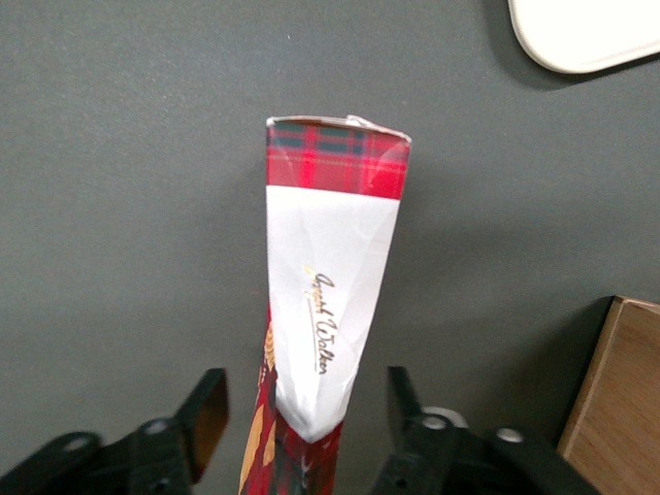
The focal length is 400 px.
The left-right offset of the tray located at (588, 33) with respect to the end effector is thirteen centimetres to the right.
The tray located at (588, 33) lies ahead of the gripper tips, along the gripper axis, by five centimetres.
To aim the arm at the red cookie box located at (328, 299), jog it one centimetre to the right and five centimetres up.
